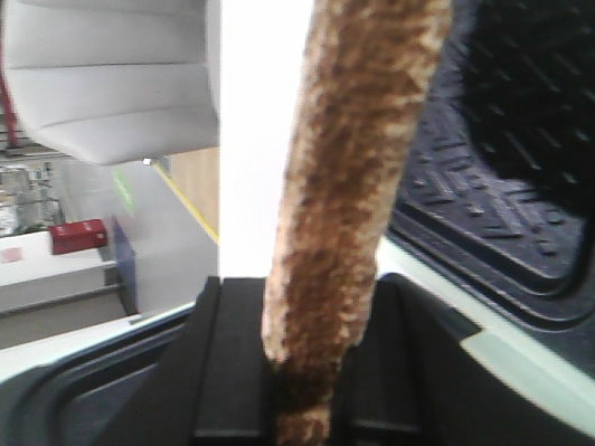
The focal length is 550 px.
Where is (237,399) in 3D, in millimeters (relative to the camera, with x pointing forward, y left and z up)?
(80, 8, -25)

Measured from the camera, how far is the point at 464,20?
192 mm

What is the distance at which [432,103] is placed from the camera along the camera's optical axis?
0.21 meters

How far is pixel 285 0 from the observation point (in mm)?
412

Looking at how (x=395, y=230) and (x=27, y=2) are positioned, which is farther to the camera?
(x=27, y=2)

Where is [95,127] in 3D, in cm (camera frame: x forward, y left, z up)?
(127.3, 46.7, 22.1)

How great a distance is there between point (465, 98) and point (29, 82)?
1.32m

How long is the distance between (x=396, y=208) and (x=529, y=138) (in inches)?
2.87

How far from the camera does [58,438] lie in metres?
0.19

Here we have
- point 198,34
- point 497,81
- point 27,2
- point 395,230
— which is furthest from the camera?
point 198,34

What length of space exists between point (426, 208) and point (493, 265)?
1.50 inches

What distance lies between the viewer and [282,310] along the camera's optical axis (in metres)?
0.09

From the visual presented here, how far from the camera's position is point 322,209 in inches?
3.09

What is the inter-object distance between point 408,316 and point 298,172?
36 mm

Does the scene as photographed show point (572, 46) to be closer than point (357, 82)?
No

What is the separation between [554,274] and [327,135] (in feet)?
0.42

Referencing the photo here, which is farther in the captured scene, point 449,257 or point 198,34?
point 198,34

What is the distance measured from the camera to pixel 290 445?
98 millimetres

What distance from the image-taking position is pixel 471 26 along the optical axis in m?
0.19

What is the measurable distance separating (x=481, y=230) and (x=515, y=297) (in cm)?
2.6

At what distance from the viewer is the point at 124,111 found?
131.4 cm

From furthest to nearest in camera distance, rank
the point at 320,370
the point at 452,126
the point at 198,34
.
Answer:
the point at 198,34 → the point at 452,126 → the point at 320,370

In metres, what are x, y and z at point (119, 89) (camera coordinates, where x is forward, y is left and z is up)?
(1.316, 0.429, 0.321)
